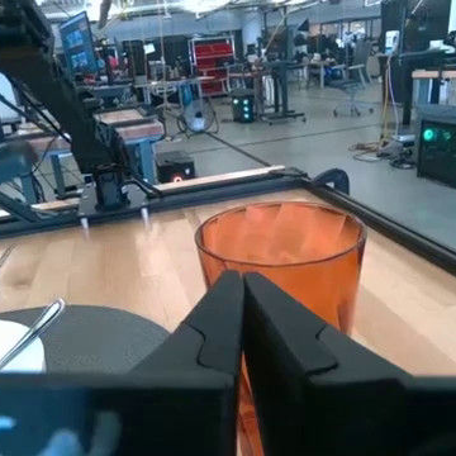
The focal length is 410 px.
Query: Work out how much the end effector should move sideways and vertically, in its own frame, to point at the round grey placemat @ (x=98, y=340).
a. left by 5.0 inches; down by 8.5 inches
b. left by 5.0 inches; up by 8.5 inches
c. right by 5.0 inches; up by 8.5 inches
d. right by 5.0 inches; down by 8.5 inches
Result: a
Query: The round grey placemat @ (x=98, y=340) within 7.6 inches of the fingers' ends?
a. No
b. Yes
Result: a
